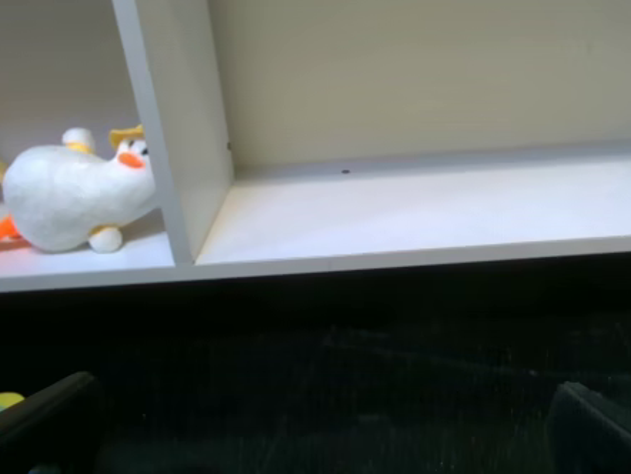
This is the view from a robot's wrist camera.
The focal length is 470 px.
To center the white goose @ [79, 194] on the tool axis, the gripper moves 18 centimeters left and 5 centimeters down.
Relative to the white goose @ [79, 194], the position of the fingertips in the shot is lower.
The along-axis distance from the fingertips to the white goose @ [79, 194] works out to 22 centimeters.
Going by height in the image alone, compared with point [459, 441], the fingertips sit higher.
